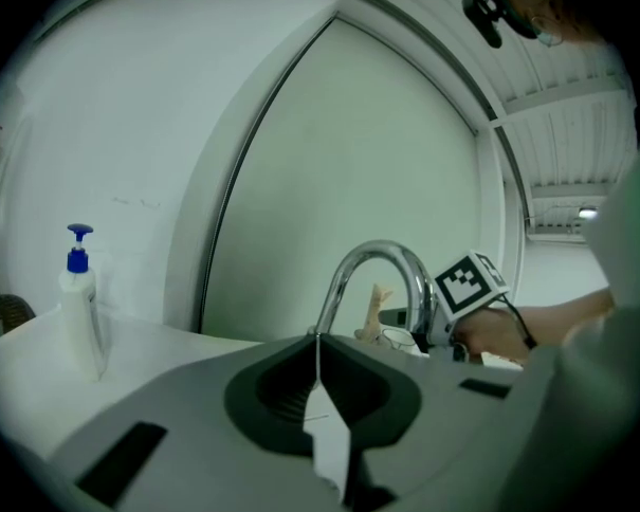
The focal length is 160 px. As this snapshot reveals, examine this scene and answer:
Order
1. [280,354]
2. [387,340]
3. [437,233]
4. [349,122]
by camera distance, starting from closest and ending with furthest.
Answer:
[280,354] < [387,340] < [349,122] < [437,233]

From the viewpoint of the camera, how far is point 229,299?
0.359 metres

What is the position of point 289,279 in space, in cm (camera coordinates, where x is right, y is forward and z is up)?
(-8.1, 41.5, -6.3)

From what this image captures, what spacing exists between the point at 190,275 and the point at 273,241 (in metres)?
0.207

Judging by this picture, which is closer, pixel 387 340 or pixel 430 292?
pixel 430 292

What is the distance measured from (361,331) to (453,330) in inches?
6.92

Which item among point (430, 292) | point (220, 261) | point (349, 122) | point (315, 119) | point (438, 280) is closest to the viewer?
point (430, 292)

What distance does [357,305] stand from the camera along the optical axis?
501mm

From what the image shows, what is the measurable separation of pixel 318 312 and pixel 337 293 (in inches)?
10.10

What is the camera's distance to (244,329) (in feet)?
1.229

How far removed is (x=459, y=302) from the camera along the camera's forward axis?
0.144 m

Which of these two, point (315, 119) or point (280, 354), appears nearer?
point (280, 354)

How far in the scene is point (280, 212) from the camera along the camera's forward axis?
1.303 feet

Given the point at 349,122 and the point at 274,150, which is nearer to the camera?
the point at 274,150

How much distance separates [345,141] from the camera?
17.88 inches

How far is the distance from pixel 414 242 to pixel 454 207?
1.502ft

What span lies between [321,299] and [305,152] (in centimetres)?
42.7

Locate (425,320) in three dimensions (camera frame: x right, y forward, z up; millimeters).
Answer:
(86, 111, -52)

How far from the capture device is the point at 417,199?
59.2 cm

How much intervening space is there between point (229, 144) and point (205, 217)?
0.172 metres

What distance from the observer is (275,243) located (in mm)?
397

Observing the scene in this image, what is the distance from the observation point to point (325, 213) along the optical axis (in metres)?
0.443

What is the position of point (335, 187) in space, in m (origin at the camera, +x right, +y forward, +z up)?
(0.047, 0.450, 0.203)
